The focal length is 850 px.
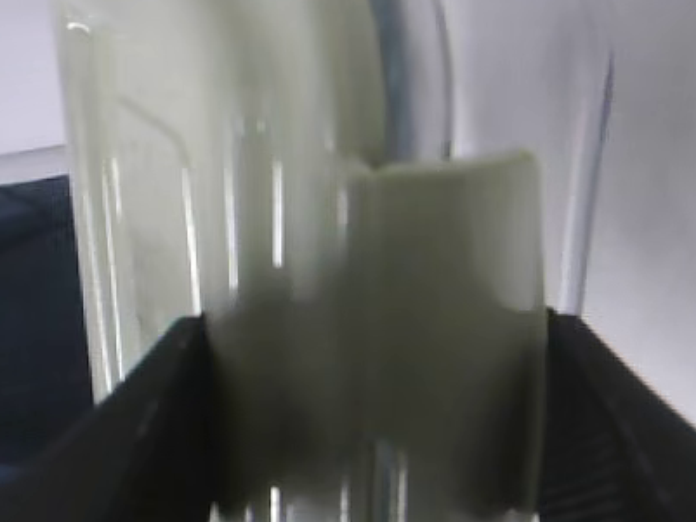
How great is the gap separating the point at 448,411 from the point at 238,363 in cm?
2.7

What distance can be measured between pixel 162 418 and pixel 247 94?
0.118 feet

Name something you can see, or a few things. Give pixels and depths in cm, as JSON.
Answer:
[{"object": "box", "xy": [330, 240], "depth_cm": 9.0}]

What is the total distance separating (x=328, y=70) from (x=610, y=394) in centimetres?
4.6

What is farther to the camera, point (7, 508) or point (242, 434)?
point (242, 434)

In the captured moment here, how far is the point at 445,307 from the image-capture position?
0.301ft

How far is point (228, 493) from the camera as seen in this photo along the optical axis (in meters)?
0.116

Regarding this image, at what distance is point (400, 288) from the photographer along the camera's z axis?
9.0 centimetres

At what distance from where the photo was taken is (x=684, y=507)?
74 millimetres

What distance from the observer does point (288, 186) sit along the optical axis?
93mm

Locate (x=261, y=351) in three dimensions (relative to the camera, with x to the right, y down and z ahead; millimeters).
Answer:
(-10, 11, 102)

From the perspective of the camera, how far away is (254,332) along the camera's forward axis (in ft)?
0.334

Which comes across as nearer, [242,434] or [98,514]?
[98,514]

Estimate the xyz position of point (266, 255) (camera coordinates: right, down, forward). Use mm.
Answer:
(-9, -1, 98)

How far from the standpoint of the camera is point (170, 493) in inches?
3.73

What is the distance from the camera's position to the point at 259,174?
0.096 metres
